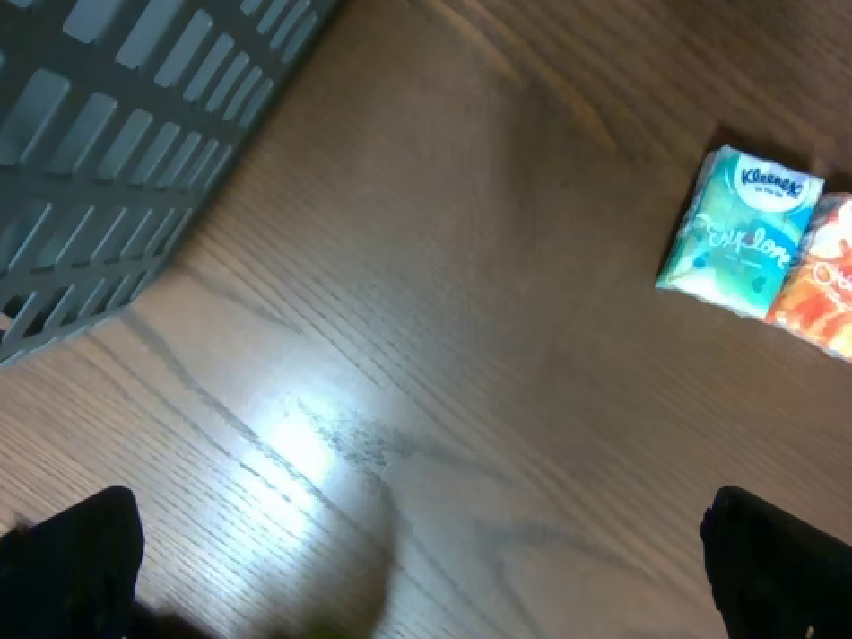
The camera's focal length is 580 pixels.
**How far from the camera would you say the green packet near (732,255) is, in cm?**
I'd say 28.4 centimetres.

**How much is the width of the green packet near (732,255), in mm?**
Maybe 54 millimetres.

